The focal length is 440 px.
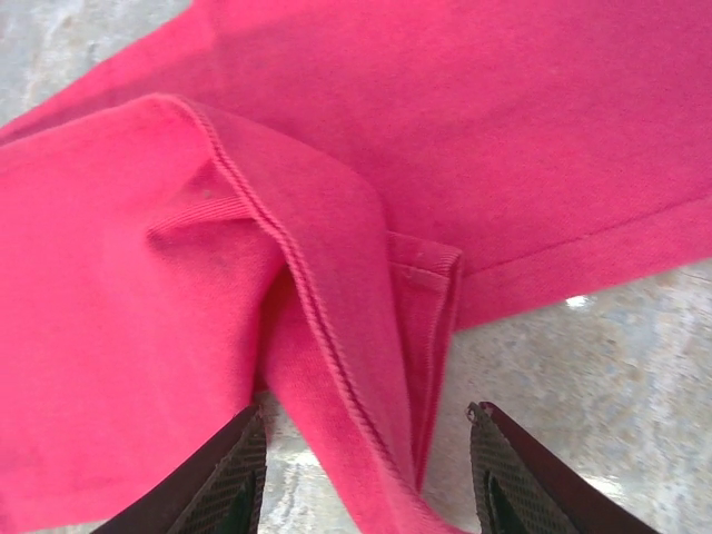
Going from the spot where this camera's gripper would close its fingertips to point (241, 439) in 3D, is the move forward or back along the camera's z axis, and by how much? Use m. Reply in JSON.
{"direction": "back", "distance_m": 0.019}

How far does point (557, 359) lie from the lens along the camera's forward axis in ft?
0.57

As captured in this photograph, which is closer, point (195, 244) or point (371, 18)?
point (195, 244)

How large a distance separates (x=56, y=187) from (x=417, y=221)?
221 mm

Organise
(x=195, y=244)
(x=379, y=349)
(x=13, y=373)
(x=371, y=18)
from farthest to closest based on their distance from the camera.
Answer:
(x=13, y=373), (x=371, y=18), (x=195, y=244), (x=379, y=349)

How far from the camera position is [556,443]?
0.17m

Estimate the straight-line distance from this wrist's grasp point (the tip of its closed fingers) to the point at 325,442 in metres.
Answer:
0.10

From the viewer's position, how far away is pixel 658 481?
0.526 feet

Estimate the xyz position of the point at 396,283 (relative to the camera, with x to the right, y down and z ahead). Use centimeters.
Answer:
(1.5, 0.6, 18.5)

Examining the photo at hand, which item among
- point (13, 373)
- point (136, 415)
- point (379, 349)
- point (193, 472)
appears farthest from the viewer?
point (13, 373)

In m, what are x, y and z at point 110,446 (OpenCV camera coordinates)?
(-0.139, 0.099, 0.240)

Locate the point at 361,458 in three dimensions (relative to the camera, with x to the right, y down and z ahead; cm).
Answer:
(0.0, 7.8, 17.8)

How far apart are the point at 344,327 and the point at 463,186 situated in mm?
94

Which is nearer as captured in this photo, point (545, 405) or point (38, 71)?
point (545, 405)

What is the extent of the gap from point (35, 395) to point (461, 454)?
24.9 cm

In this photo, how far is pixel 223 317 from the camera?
16.8 cm

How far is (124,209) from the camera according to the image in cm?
24.2

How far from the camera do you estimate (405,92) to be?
0.20m

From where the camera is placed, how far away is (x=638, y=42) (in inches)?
6.58

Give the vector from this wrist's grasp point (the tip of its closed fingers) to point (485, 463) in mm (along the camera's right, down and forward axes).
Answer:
(22, 3, -11)

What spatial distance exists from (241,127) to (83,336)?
0.17 m

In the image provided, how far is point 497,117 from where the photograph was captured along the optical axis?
185 millimetres

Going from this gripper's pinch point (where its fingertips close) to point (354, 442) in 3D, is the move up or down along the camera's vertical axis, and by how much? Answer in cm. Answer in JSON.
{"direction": "down", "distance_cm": 3.7}

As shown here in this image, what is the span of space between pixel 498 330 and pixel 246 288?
10.4 cm

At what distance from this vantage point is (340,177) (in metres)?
0.17

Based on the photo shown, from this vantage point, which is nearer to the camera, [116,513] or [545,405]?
[545,405]

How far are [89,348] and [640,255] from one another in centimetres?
27.8
